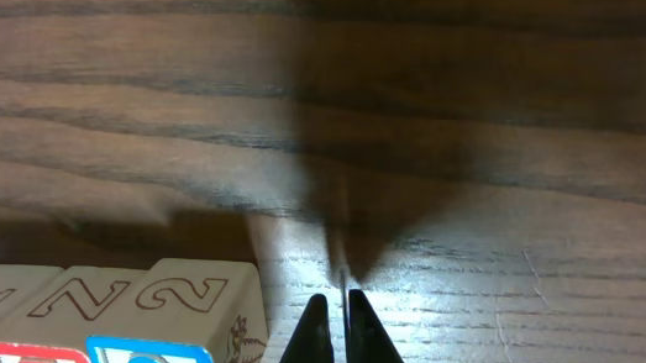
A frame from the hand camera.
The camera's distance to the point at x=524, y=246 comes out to 92 millimetres.
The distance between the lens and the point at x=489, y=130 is 84 millimetres.
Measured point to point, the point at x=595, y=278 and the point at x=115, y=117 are 120 millimetres apart.
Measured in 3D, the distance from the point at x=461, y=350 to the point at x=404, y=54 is 78 millimetres.
